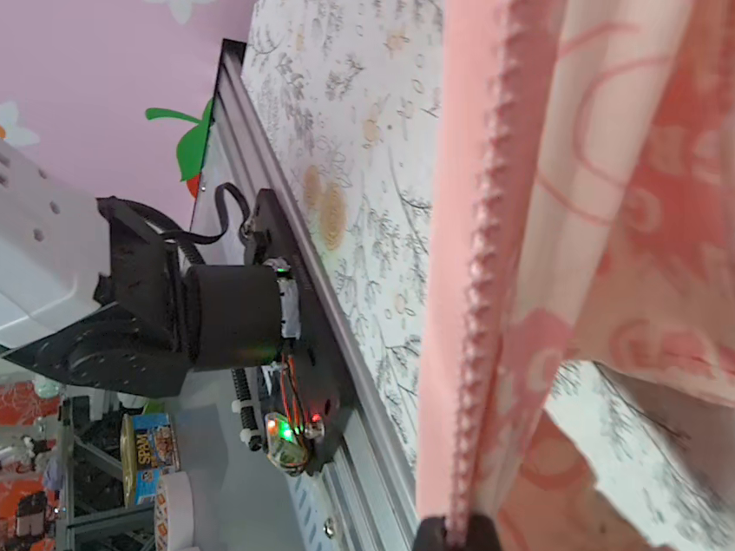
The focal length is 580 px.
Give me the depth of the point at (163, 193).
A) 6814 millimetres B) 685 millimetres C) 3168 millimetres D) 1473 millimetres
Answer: B
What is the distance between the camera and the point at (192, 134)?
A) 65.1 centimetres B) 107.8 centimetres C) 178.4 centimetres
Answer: A
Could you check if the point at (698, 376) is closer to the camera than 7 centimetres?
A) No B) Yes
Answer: A
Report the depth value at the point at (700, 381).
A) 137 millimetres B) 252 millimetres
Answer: A
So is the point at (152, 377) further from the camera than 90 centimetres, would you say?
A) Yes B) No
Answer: B
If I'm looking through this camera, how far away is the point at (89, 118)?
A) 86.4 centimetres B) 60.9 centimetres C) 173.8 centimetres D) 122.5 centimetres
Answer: B
